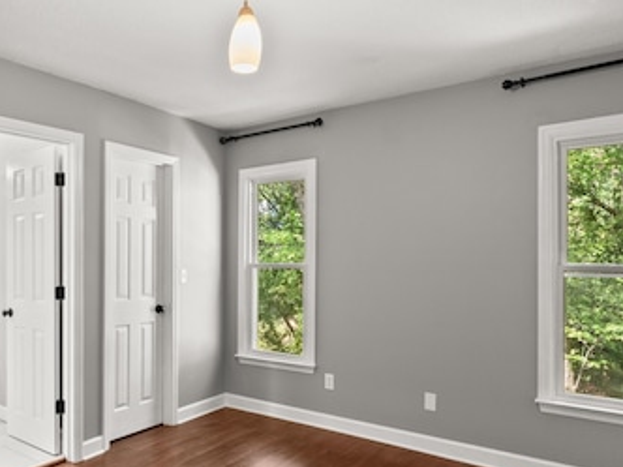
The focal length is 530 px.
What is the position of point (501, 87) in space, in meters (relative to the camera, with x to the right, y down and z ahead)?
(1.19, -0.95, 3.84)

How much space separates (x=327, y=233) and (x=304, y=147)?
0.76 metres

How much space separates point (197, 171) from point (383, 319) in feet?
6.54

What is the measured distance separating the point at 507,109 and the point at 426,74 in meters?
0.57

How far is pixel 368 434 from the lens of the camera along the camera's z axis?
13.7 feet

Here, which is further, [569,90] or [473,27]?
[569,90]

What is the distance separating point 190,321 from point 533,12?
10.5ft

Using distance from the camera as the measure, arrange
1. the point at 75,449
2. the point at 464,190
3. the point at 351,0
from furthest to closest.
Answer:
the point at 464,190, the point at 75,449, the point at 351,0

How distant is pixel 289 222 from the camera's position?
15.4 feet

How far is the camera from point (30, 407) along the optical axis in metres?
3.50

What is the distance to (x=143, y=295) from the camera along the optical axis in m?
4.06

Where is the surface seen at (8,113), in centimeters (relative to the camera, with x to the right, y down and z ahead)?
(-184, -73, 293)

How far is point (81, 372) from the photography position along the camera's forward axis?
3359 mm

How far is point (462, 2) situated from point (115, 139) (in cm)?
238

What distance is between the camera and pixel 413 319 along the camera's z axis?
4.06 meters

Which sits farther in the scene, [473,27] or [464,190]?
[464,190]

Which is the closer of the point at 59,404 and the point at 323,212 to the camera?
the point at 59,404

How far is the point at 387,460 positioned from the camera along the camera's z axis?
3.75 meters

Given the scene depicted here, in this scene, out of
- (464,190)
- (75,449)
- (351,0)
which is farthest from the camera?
(464,190)

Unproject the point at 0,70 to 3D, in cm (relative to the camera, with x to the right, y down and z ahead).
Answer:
(-186, -99, 290)

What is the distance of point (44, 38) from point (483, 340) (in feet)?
10.9

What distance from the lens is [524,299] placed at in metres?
3.72

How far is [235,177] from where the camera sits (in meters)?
4.89
